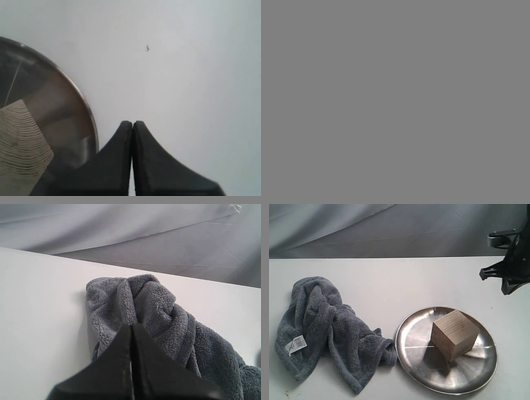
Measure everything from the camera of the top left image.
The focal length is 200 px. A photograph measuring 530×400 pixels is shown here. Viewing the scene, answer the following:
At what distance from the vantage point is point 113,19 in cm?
22.9

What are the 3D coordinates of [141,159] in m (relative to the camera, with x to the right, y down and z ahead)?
(0.004, 0.026, 0.075)

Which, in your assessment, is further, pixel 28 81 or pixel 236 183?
pixel 236 183

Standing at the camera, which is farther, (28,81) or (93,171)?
(28,81)

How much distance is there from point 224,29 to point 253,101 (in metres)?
0.100

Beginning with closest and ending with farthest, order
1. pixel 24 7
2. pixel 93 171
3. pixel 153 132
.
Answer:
pixel 93 171
pixel 24 7
pixel 153 132

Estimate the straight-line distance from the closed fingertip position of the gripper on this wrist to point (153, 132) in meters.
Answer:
0.143

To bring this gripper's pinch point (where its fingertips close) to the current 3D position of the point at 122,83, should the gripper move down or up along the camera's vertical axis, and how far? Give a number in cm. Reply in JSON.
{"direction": "up", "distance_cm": 4.2}

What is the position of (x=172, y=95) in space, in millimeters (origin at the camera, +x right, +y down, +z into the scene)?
(53, 7, 252)

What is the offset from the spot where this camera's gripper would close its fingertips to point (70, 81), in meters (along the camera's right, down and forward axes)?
(-0.067, -0.043, 0.103)

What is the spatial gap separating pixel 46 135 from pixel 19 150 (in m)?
0.039

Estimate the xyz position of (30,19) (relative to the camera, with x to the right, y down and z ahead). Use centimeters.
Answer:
(-10.9, -7.6, 22.2)

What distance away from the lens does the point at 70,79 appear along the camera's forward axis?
22.3cm

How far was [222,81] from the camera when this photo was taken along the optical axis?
253 millimetres

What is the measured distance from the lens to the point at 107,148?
0.275 ft

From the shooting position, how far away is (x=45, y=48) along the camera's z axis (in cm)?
22.8

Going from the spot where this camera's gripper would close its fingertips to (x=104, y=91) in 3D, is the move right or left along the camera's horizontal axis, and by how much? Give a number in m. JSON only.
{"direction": "left", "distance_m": 0.033}

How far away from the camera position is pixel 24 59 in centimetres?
21.7

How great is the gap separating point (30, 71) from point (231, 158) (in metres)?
0.277

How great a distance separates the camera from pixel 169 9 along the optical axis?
23.1 cm

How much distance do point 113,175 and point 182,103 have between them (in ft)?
0.677

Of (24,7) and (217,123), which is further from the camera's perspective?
(217,123)

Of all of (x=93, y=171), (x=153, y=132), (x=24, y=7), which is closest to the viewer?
(x=93, y=171)

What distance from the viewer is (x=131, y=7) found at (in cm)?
22.7

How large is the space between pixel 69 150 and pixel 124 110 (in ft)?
0.279

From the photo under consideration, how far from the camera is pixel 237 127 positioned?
26.6cm

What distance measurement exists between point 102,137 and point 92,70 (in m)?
0.086
